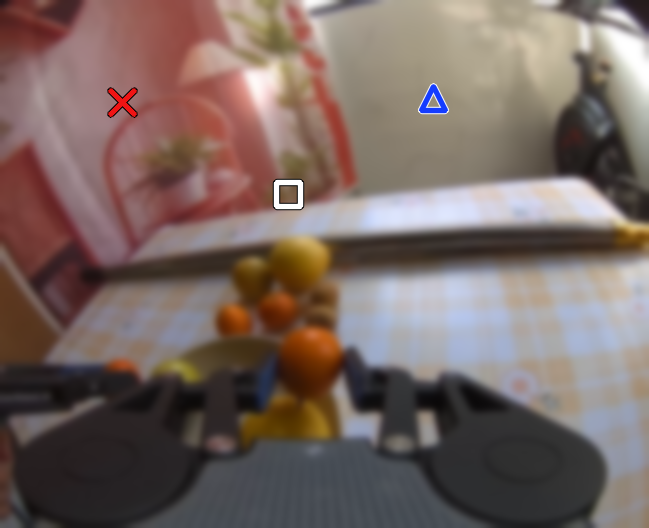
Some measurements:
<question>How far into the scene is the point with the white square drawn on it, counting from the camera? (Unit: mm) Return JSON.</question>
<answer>{"answer_mm": 1055}</answer>
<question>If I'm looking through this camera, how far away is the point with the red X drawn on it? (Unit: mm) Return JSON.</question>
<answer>{"answer_mm": 567}</answer>
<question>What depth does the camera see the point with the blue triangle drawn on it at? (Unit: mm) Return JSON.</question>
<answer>{"answer_mm": 1046}</answer>
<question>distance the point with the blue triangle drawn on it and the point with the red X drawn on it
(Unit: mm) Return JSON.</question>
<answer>{"answer_mm": 1167}</answer>
